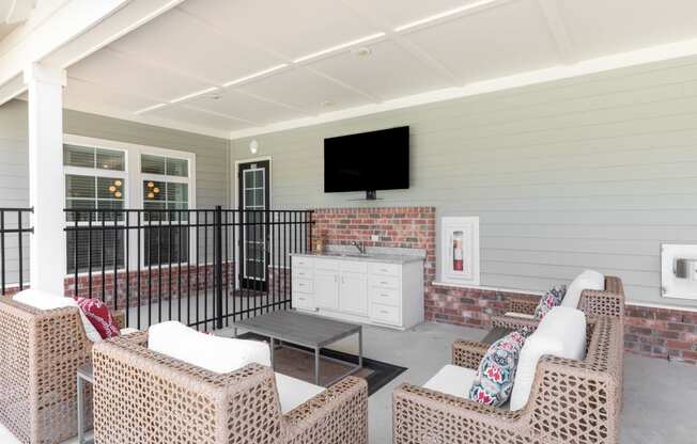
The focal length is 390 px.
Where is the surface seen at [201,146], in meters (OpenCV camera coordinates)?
(-2.50, -1.28, 6.72)

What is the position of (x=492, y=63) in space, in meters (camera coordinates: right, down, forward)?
(1.45, -1.60, 3.98)

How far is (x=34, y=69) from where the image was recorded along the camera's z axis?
10.8 ft

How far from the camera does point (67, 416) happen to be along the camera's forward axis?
2.21 m

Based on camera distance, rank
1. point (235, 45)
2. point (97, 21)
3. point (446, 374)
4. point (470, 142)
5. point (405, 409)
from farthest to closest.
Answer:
point (470, 142), point (235, 45), point (97, 21), point (446, 374), point (405, 409)

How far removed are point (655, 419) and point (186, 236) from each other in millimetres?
6167

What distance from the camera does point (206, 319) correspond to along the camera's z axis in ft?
14.5

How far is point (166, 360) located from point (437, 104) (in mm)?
4312

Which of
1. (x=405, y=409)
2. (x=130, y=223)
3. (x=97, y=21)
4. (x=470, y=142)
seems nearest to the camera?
(x=405, y=409)

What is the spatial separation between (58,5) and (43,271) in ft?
6.82

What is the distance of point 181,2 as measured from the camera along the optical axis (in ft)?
8.58

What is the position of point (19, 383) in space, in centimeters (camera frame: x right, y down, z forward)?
(-182, 90, 218)

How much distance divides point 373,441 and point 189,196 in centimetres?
539

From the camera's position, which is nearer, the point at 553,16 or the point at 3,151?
the point at 553,16

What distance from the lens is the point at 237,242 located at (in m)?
6.86

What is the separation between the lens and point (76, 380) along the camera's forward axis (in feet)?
7.26

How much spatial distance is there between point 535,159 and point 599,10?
157cm

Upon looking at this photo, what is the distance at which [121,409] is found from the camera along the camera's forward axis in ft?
5.20

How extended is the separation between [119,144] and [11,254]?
194cm

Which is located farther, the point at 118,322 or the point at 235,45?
the point at 235,45

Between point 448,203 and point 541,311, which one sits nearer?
point 541,311

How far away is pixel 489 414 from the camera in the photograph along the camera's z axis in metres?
1.50

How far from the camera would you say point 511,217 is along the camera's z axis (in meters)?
4.39
